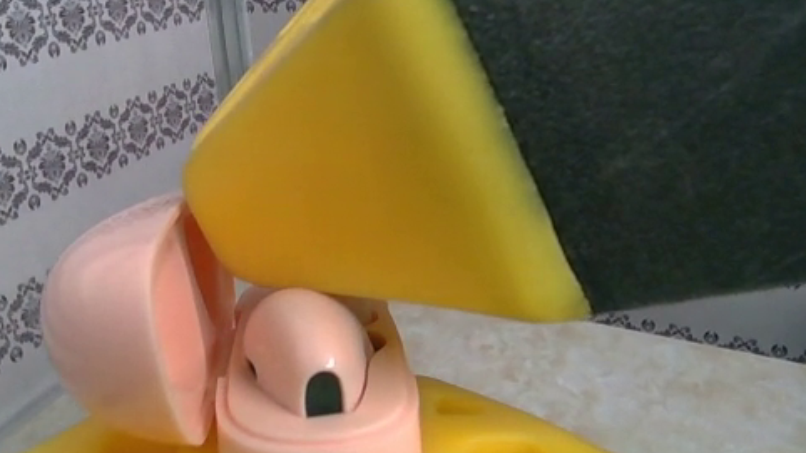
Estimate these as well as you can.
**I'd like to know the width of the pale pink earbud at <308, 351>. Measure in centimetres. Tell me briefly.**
My estimate is 1.3 centimeters.

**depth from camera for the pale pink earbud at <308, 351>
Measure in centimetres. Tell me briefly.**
Depth: 6.1 centimeters.

